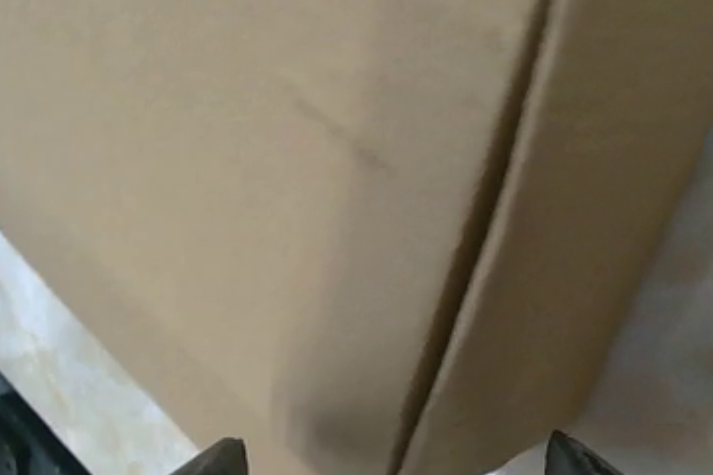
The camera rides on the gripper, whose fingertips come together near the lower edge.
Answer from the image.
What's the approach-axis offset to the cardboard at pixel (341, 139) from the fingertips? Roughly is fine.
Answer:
That'd be 26mm.
